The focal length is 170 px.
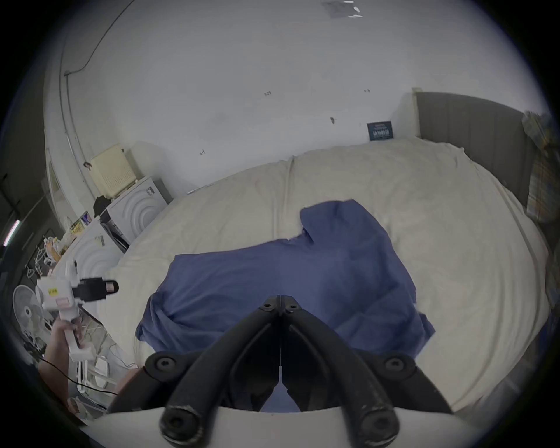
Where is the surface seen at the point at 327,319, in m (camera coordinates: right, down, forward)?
(0.071, 0.143, 0.216)

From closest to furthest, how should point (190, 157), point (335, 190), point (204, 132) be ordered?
point (335, 190) → point (204, 132) → point (190, 157)

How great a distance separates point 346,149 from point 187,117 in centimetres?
115.8

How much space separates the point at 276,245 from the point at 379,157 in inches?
24.52

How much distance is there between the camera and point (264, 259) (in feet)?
1.214

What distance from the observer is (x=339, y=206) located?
411mm

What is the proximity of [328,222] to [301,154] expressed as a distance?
73.7 cm

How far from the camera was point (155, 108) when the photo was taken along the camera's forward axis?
90.5 cm

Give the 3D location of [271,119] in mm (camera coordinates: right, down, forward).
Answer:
(-55, -681, 939)

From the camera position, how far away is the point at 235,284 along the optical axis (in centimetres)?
33.3

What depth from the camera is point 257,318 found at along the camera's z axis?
0.080m

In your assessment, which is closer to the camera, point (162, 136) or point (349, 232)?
point (349, 232)

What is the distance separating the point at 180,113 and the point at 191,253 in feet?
3.790

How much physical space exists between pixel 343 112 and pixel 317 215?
0.853 m

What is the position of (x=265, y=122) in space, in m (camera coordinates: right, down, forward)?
(-0.094, -0.670, 0.957)

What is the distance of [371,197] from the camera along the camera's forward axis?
1.390 ft

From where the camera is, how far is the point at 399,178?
0.446 m

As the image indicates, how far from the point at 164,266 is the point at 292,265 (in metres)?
0.488

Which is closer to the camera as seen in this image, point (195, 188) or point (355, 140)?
point (355, 140)

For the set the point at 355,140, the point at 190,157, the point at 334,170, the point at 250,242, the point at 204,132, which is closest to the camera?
the point at 250,242

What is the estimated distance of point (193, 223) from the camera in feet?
2.281

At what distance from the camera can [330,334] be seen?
0.063 meters

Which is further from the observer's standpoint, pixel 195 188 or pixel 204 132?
pixel 195 188
